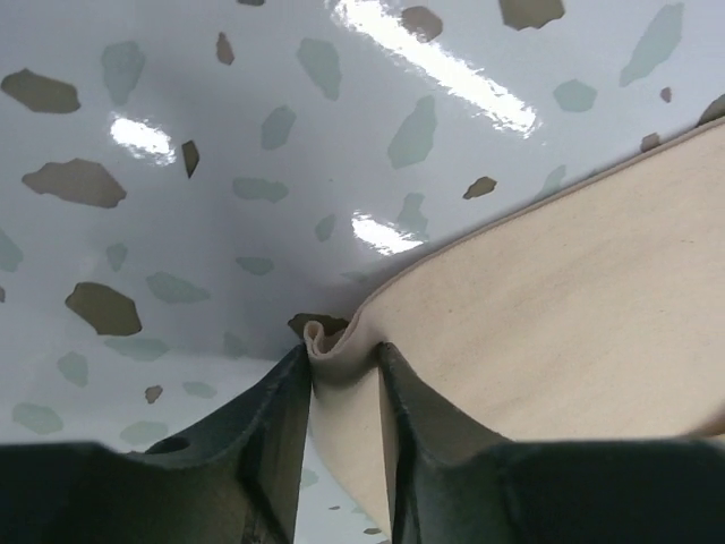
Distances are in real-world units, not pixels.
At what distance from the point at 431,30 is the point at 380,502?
0.196 meters

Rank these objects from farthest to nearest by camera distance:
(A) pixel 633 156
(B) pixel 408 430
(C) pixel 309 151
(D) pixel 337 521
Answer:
(D) pixel 337 521, (A) pixel 633 156, (C) pixel 309 151, (B) pixel 408 430

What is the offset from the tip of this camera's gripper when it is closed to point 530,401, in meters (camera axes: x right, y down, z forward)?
(0.077, 0.029, 0.040)

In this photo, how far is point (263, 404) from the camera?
0.303 feet

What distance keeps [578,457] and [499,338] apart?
0.132 meters

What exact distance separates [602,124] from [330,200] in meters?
0.082

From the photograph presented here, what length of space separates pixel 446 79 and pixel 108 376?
0.132 metres

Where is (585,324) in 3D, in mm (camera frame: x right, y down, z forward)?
(82, 19, 168)

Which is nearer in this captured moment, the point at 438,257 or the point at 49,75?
the point at 49,75

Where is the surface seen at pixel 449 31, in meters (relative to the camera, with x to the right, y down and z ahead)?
(0.019, -0.058, 0.104)

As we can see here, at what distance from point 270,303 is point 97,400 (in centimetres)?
6.6

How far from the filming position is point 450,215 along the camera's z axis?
0.435 feet

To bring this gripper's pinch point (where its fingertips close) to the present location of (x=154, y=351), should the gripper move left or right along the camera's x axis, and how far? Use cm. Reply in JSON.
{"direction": "left", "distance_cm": 5.8}

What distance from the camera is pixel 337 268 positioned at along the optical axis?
0.134 meters

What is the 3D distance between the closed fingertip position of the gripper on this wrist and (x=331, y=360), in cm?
0.9

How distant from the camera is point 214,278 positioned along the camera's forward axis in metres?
0.126

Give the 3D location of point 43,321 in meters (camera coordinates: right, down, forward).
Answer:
(-0.091, 0.013, 0.122)

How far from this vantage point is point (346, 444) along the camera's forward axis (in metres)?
0.176

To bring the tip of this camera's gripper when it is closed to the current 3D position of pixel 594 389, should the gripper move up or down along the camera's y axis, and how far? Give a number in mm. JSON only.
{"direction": "down", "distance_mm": 26}

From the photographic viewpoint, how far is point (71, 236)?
11.1 centimetres

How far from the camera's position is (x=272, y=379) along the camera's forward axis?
0.357 ft

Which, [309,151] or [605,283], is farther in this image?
[605,283]

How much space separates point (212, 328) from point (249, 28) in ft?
0.275

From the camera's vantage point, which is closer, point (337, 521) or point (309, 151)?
point (309, 151)

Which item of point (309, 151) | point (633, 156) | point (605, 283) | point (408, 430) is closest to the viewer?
point (408, 430)

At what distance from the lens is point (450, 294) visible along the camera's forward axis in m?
0.145

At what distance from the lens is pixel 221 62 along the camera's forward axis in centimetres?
9.7
